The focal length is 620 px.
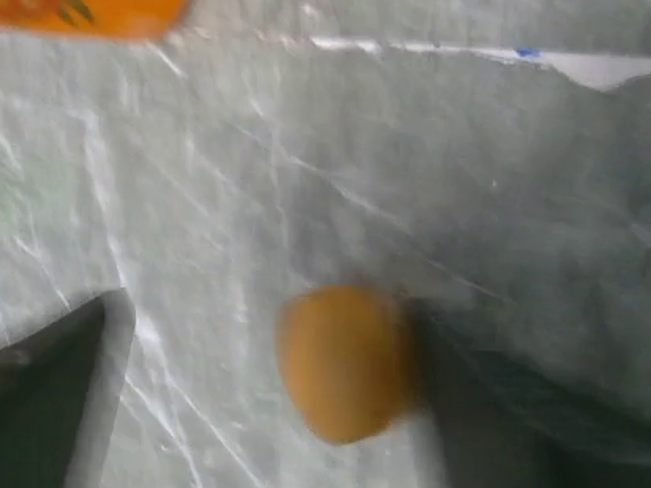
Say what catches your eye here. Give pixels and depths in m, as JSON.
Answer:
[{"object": "round bottle cap", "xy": [343, 365], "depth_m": 0.154}]

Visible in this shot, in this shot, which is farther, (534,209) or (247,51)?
(247,51)

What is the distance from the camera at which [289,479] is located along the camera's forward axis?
0.193m

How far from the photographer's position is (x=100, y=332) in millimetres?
132

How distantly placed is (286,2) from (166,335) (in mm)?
127

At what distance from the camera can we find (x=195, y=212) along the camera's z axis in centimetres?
20.9

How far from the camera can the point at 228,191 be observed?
0.646 ft

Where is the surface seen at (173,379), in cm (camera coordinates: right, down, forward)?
(-5.8, 5.1, 23.1)

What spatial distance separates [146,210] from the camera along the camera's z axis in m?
0.230

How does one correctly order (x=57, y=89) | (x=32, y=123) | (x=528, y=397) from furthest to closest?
(x=32, y=123) > (x=57, y=89) > (x=528, y=397)

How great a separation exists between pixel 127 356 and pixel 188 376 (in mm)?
43

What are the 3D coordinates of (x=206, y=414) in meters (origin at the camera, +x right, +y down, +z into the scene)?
(-0.043, 0.061, 0.219)

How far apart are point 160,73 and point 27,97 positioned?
113 millimetres

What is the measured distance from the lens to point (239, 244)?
0.196 meters

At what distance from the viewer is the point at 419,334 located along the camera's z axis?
0.457ft

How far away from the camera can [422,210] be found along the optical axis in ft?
0.494

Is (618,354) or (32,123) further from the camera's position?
(32,123)

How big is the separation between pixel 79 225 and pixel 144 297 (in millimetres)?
56
